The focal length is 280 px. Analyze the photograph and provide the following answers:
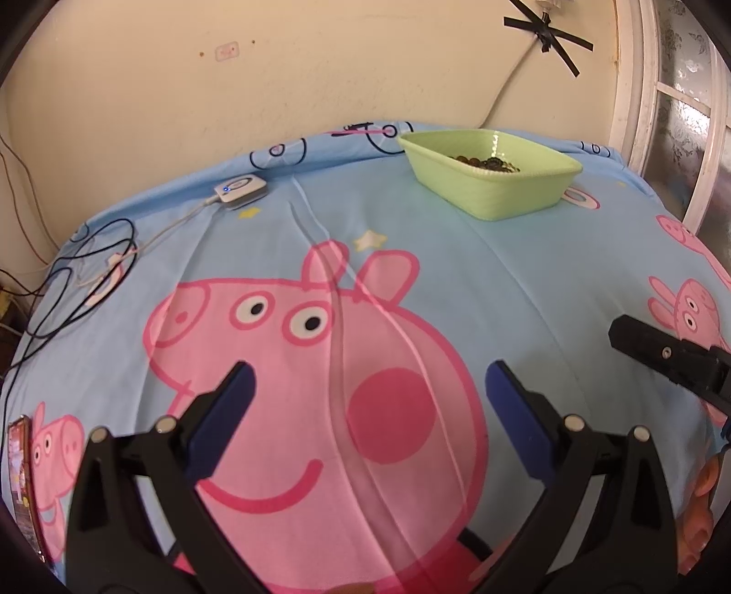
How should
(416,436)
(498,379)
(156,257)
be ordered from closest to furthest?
(498,379), (416,436), (156,257)

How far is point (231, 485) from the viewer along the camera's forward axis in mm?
98

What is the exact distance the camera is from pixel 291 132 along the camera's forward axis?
353 millimetres

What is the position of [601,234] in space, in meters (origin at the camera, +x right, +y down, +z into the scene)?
(0.244, -0.059, 0.217)

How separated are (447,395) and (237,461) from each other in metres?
0.109

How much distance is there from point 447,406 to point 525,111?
501mm

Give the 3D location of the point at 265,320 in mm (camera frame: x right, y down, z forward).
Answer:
(-67, 19, 173)

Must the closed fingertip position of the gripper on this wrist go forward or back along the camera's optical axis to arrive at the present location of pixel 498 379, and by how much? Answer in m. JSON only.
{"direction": "back", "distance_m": 0.035}

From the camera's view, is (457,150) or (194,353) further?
(457,150)

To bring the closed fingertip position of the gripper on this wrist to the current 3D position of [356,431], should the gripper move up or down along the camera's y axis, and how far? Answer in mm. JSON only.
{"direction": "down", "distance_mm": 30}

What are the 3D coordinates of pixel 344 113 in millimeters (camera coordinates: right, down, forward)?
(-35, -255, 348)

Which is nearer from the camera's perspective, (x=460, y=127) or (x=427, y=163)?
(x=427, y=163)

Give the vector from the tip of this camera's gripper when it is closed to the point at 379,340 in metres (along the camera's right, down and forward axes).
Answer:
(0.006, -0.007, 0.026)

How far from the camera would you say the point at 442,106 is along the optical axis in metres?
0.357

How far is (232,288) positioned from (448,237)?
17.5 centimetres

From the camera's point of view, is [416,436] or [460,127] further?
[460,127]

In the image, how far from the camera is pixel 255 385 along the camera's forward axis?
102 millimetres

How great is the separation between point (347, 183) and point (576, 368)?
28.8 centimetres

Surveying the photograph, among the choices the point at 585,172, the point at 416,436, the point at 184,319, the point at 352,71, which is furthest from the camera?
the point at 585,172

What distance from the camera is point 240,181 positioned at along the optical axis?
337 millimetres

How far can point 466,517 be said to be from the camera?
0.084m

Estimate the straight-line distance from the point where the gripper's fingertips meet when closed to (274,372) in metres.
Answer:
0.055

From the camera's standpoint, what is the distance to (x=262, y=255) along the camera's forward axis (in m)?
0.224

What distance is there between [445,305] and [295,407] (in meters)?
0.105

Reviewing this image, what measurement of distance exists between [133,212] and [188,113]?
0.185 meters

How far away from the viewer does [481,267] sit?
0.631 ft

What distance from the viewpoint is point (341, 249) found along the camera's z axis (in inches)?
8.61
